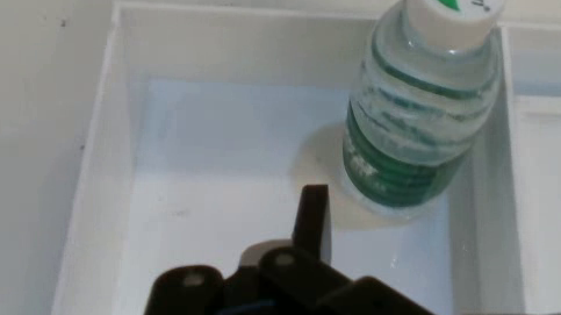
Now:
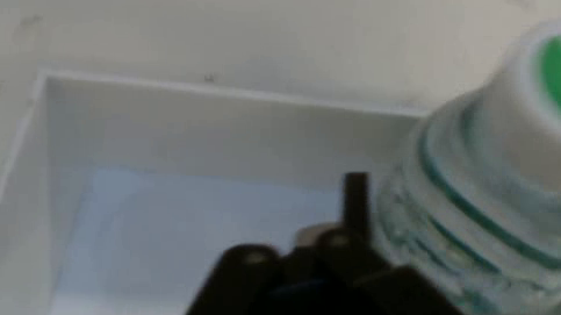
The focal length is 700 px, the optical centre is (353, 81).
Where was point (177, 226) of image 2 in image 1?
[219, 119]
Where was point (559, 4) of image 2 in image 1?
out of view
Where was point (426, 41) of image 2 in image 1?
out of view
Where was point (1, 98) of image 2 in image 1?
[71, 32]
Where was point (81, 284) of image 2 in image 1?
[154, 163]
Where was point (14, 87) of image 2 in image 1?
[79, 23]
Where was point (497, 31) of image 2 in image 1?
out of view
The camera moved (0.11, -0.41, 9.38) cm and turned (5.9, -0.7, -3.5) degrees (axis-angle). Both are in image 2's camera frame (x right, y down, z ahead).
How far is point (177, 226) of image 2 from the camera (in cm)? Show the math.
In image 1: (219, 119)
Lens distortion: small
Corrected for the turn = (219, 119) rotated by (-5.9, 0.7, 3.5) degrees = (222, 184)
Parallax in x = 222 − 177 = 45 px
Pixels from centre = 222 − 353 = -131 px
Depth = (focal length × move right − pixels from centre × move ahead) ÷ parallax = (700 × 0.11 − (-131) × 9.38) ÷ 45 = (77 − (-1228.78)) ÷ 45 = 1305.78 ÷ 45 = 29.0 cm
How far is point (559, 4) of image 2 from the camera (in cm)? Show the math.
In image 1: out of view, so can't triangulate
Estimated depth ≈ 39.1 cm
